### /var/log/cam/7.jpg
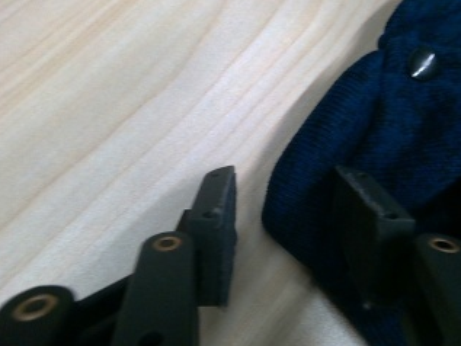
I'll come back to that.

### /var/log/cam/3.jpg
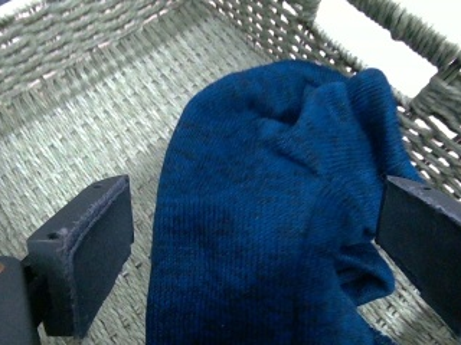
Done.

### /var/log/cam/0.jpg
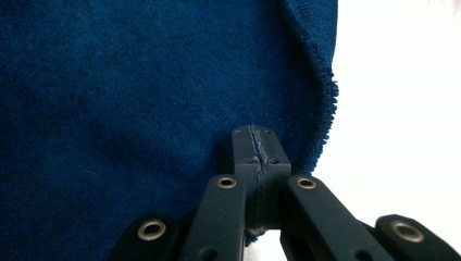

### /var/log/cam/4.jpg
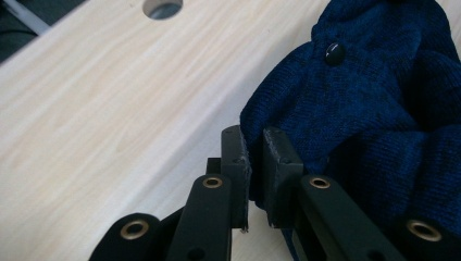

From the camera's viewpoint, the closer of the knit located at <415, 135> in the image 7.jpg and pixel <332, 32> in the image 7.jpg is the knit located at <415, 135> in the image 7.jpg.
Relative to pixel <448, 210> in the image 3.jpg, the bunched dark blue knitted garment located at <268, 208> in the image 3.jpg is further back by 4.9 centimetres.
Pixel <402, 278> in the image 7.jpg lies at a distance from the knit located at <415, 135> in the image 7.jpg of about 4.3 centimetres.
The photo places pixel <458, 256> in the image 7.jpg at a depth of 5.9 centimetres.
